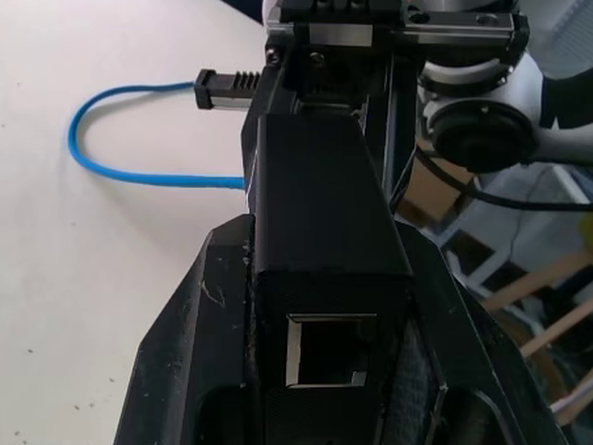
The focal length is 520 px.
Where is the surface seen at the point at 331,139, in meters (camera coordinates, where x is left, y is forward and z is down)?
(-0.006, 0.095, -0.015)

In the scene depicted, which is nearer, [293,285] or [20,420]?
[293,285]

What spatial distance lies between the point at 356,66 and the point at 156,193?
173 millimetres

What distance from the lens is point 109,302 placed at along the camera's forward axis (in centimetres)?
22.5

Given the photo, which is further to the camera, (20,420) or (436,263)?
(20,420)

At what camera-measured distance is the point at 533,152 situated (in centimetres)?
30.3

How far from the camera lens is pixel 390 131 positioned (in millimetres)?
132

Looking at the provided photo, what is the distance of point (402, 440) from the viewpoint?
70 millimetres

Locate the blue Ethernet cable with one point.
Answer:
(108, 173)

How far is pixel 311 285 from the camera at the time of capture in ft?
0.216

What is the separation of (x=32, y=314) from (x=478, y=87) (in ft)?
0.800

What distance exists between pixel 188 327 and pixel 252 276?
0.034 ft

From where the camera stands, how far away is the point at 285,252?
68 millimetres

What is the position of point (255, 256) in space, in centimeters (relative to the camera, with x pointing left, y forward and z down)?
(0.6, 6.8, 0.4)

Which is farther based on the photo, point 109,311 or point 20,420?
point 109,311

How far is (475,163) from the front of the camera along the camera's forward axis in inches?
12.12

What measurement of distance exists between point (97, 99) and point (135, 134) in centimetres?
3.6

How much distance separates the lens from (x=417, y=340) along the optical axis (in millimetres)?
64
